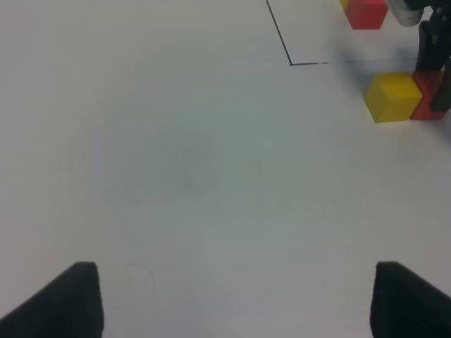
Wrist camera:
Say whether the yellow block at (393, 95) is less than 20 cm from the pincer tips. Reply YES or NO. NO
